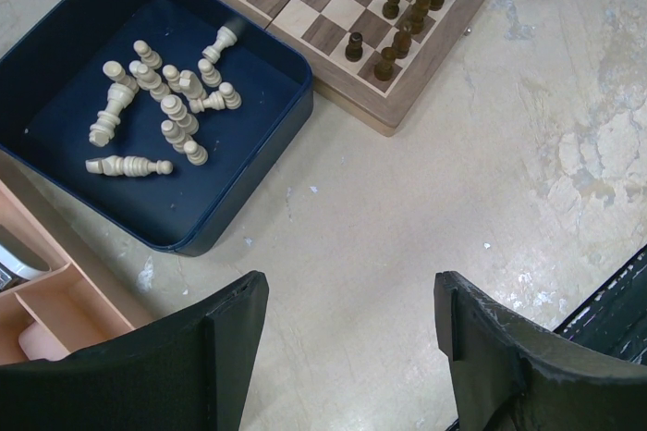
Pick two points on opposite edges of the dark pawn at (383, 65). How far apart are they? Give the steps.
True span ≈ 2.8 cm
Endpoints: (382, 81), (386, 48)
Apparent span = √((386 - 382)² + (81 - 48)²) = 33 px
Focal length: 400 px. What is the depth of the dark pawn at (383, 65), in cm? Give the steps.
Depth = focal length × true span / apparent span = 400 × 2.8 / 33 = 33.9 cm
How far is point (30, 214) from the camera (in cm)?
27.8
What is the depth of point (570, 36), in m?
0.420
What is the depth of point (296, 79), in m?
0.358
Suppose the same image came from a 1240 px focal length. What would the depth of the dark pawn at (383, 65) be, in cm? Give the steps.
Depth = focal length × true span / apparent span = 1240 × 2.8 / 33 = 105.2 cm
